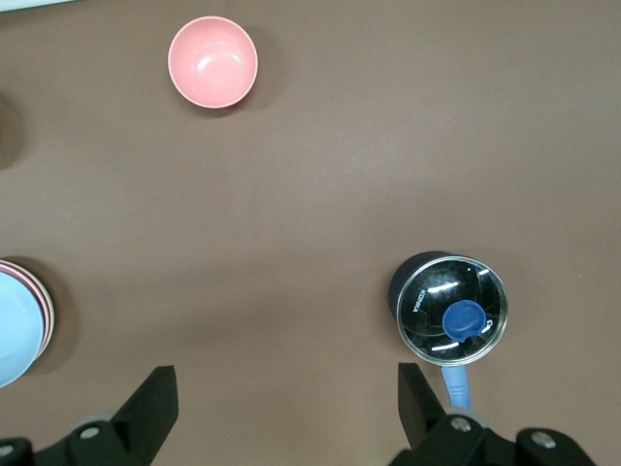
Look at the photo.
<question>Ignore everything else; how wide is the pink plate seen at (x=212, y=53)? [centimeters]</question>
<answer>13.9 cm</answer>
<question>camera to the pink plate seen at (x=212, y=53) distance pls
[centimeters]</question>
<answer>61.1 cm</answer>
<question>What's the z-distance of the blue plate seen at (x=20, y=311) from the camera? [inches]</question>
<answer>24.2 in</answer>
